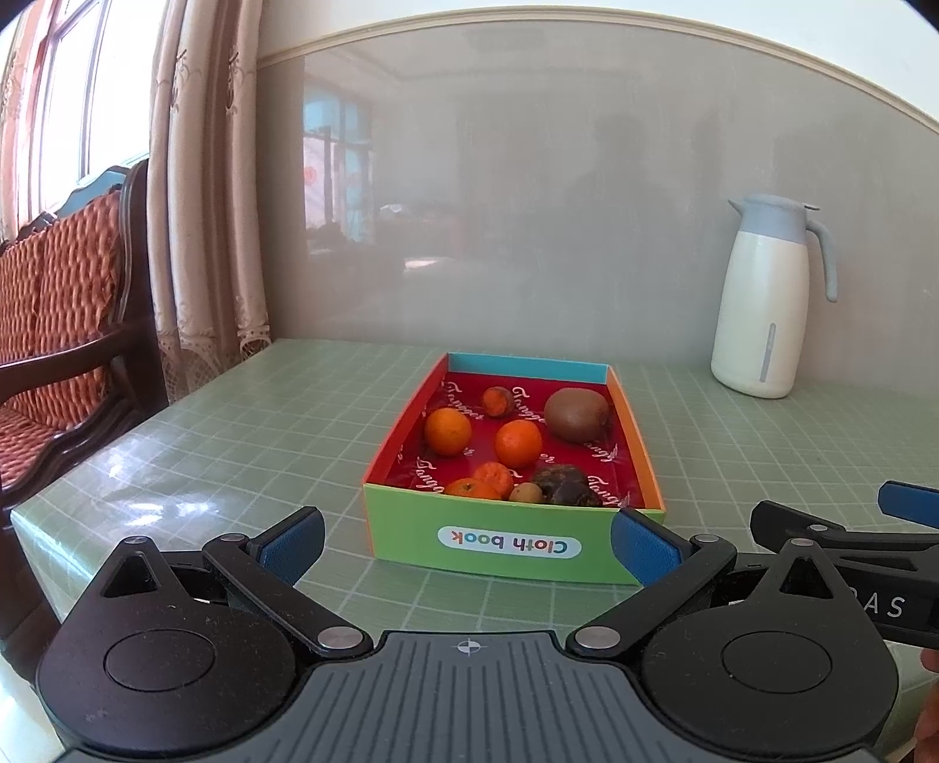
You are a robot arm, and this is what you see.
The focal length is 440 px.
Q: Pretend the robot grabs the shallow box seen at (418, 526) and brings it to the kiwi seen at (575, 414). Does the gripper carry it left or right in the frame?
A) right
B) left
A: A) right
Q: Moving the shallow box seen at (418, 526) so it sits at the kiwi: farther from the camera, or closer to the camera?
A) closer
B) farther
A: B) farther
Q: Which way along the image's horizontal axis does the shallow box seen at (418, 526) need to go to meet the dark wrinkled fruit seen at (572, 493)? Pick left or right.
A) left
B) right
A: B) right
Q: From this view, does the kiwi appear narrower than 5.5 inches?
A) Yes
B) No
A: A) Yes
